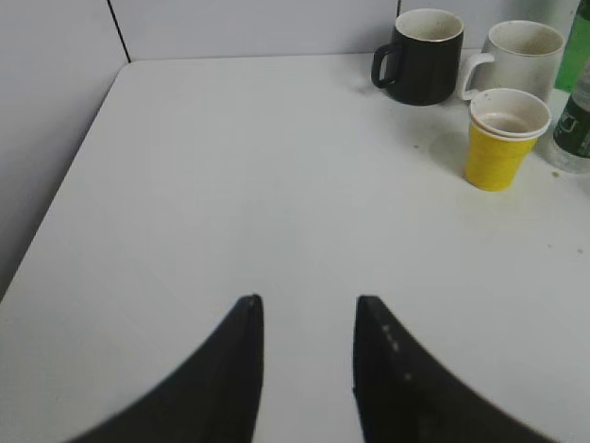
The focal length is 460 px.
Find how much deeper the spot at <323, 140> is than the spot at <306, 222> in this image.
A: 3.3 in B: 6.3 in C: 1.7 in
A
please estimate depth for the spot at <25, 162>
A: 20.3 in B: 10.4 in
A
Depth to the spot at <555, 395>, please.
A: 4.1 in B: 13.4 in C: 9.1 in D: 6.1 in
B
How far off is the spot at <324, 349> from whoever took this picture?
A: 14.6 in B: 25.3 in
A
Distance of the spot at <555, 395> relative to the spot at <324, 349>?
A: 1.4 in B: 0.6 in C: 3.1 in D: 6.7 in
D
